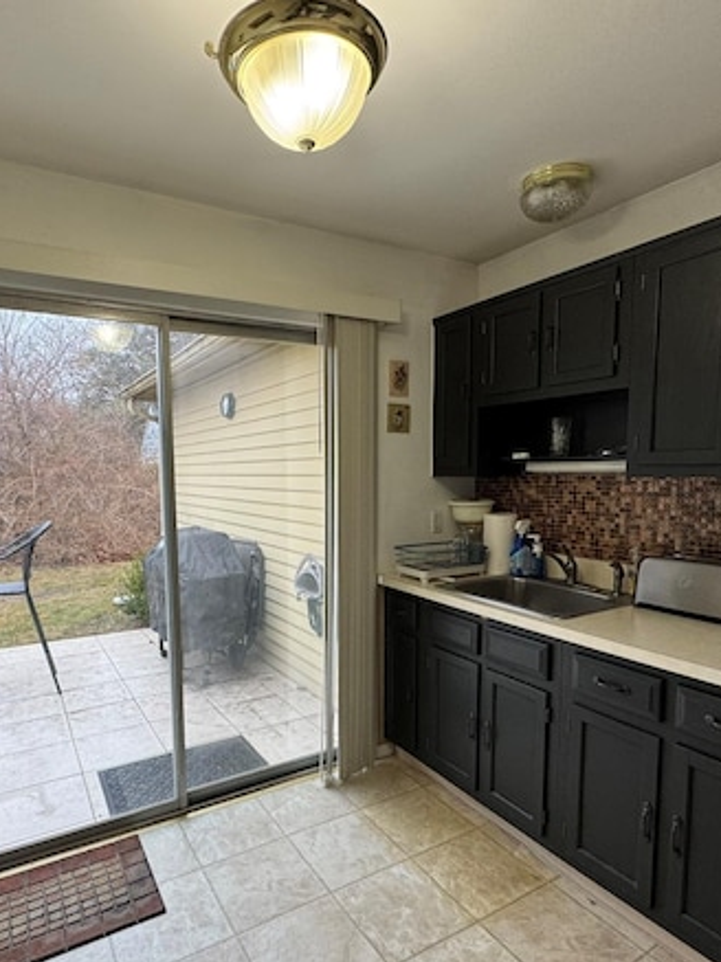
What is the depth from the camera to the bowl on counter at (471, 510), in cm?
288.9
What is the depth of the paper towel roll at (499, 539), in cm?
277.5
